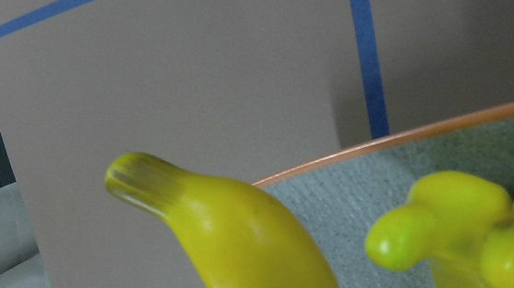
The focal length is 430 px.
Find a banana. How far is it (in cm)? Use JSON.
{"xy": [268, 278], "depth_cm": 12.4}
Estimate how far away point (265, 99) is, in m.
0.261
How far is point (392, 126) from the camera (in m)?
0.225
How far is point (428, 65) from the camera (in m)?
0.208
